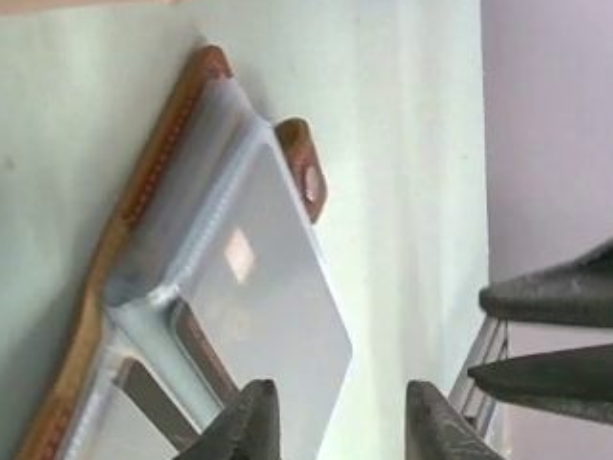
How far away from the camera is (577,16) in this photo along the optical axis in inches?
25.49

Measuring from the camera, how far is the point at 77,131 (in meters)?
0.162

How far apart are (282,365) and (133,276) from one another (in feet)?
0.182

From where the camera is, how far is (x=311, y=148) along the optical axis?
24.1 cm

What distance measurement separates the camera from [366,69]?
0.341 metres

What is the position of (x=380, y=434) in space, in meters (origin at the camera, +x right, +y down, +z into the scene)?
(0.033, 0.090, 0.357)

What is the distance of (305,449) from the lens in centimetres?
21.9

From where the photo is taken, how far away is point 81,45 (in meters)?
0.164

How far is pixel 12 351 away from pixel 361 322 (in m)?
0.204

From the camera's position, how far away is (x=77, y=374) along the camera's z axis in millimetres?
147

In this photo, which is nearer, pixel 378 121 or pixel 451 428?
pixel 451 428

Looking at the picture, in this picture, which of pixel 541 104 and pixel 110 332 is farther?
pixel 541 104

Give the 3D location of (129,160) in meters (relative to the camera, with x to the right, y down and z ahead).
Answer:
(-0.037, -0.014, 0.179)

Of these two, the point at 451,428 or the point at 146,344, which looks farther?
the point at 146,344

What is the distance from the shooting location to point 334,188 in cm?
30.3

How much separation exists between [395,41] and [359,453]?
7.24 inches

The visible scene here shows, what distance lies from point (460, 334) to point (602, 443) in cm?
28.0

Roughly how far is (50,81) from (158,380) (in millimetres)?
59

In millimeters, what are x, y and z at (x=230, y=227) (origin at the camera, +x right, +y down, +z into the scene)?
(-16, 0, 178)

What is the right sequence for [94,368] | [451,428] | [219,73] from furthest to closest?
[219,73]
[94,368]
[451,428]

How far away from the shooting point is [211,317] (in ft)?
0.565

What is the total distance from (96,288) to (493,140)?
1.895 feet

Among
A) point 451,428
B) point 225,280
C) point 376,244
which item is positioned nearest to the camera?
point 451,428
